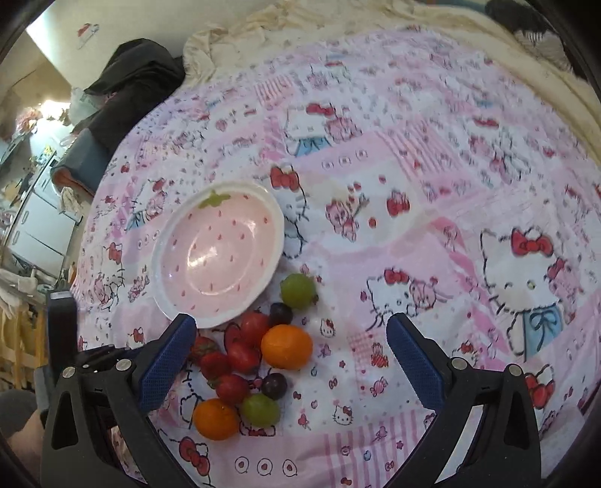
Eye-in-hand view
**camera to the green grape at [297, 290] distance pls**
20.6 centimeters.

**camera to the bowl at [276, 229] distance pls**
25.6 centimeters.

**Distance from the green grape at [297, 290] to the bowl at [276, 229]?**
8.1 centimeters.

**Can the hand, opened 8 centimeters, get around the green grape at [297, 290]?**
Yes.

